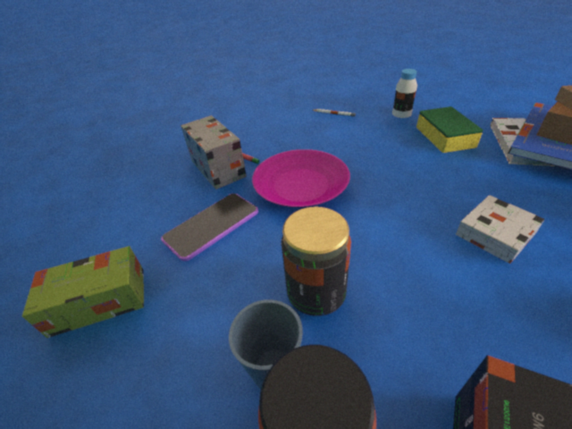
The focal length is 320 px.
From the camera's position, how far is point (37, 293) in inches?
14.73

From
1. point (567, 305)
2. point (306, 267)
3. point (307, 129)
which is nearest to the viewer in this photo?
point (306, 267)

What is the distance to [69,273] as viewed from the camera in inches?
15.47

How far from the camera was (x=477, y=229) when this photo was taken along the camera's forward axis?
43.2cm

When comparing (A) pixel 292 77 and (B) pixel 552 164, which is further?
(A) pixel 292 77

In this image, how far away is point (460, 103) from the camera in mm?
772

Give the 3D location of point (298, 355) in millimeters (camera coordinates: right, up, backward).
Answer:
(8, -89, -205)

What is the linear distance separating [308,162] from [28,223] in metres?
0.50

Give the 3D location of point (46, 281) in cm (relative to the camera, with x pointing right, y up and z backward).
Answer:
(-28.7, -8.0, -38.7)

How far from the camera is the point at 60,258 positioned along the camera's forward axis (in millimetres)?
483

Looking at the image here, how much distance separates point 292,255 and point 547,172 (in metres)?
0.51

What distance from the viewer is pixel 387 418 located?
30.1 centimetres

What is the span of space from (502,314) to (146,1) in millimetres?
2861

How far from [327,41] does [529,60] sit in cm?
66.1

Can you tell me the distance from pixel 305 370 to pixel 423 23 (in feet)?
5.06

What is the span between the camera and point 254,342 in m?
0.33

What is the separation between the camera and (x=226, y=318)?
390 mm

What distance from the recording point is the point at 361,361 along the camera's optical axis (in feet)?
1.12

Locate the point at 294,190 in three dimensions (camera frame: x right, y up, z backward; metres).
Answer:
(0.015, 0.041, -0.559)

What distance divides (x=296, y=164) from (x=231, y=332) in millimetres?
386

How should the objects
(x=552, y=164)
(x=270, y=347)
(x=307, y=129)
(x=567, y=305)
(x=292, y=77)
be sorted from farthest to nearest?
(x=292, y=77) > (x=307, y=129) > (x=552, y=164) > (x=567, y=305) > (x=270, y=347)

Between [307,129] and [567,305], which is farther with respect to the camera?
[307,129]

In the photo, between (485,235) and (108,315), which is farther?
(485,235)
